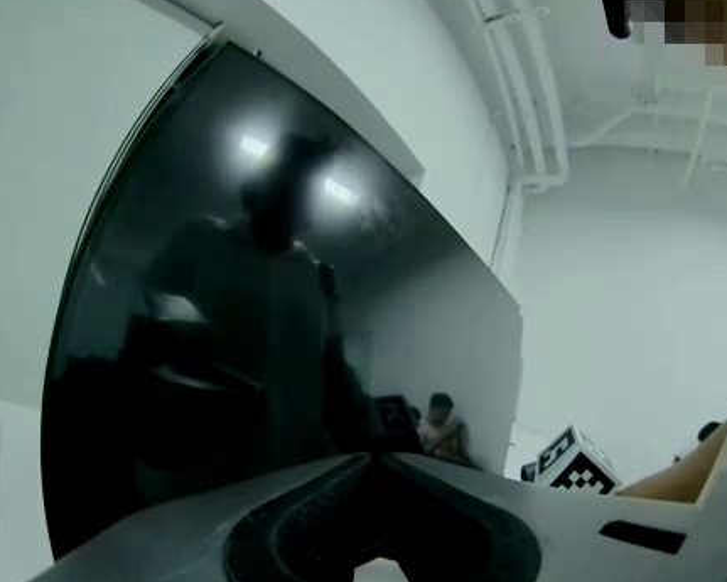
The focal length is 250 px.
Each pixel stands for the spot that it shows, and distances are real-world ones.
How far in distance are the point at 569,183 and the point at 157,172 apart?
107.35 inches

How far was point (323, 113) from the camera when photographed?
187 mm

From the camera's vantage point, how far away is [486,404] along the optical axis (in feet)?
1.100

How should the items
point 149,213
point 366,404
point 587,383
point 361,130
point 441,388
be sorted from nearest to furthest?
1. point 149,213
2. point 366,404
3. point 441,388
4. point 361,130
5. point 587,383

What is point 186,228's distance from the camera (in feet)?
0.429

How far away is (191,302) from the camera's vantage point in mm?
120

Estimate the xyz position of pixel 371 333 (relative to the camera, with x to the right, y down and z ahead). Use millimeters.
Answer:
(7, 32, 194)

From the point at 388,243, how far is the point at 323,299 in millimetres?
84

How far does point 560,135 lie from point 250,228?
2.157 meters

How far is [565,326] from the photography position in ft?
4.980

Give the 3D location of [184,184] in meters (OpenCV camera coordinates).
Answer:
(-0.095, -0.059, 0.118)

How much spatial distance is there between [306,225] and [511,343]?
1.406ft

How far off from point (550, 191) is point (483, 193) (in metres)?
1.008

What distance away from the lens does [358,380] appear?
0.179 metres

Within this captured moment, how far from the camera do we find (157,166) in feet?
0.360

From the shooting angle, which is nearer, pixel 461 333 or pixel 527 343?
pixel 461 333

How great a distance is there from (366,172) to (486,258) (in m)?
1.694

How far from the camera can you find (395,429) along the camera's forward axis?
0.650 feet

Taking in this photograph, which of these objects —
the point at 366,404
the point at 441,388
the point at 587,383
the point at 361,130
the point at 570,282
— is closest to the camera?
the point at 366,404

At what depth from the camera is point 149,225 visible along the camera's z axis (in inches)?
4.36

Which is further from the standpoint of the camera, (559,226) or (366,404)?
(559,226)

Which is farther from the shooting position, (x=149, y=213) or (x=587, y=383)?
(x=587, y=383)

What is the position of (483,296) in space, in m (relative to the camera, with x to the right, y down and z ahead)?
(0.171, 0.004, 0.345)
